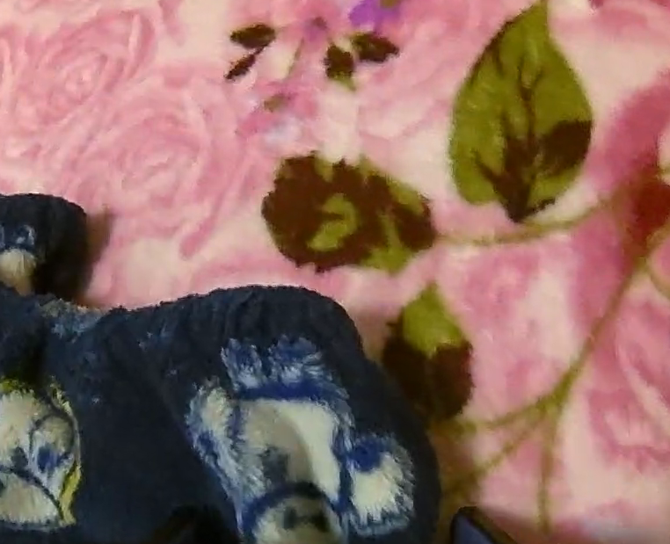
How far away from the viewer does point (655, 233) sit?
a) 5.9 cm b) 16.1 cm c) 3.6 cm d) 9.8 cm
b
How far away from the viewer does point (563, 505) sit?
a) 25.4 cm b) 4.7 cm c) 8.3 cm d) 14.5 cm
d
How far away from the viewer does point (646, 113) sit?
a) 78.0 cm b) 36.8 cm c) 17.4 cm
c
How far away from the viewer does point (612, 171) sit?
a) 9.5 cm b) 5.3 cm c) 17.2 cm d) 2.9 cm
c
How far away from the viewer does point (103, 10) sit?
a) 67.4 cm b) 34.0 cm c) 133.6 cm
b
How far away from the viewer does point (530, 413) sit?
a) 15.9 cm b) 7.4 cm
a
